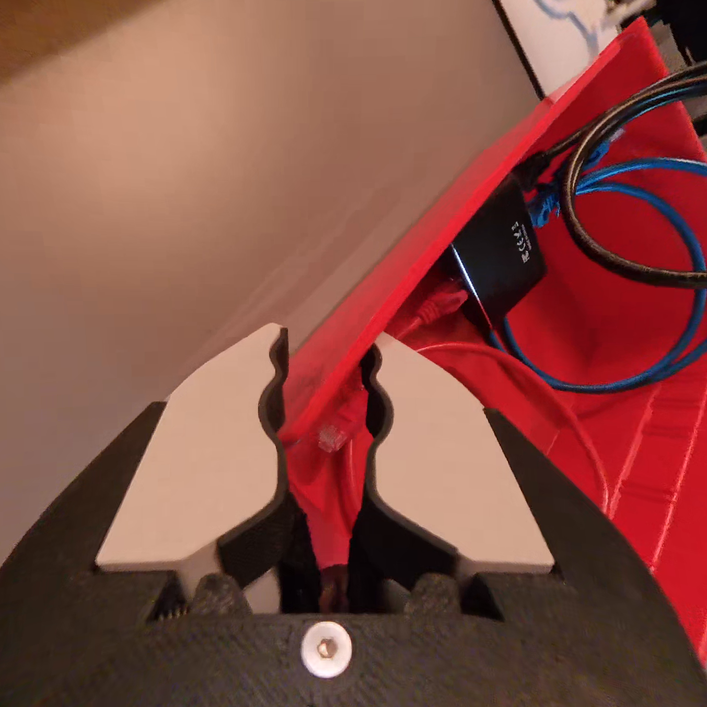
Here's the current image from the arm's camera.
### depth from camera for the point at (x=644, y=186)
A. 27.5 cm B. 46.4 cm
A

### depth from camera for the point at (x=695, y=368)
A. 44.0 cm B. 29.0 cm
B

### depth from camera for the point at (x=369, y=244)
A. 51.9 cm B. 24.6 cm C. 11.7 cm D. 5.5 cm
B

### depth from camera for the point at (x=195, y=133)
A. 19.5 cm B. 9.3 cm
A

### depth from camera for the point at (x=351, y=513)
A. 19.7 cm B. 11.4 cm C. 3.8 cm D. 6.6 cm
A

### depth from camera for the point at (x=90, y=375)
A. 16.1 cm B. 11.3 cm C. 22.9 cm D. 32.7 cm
A

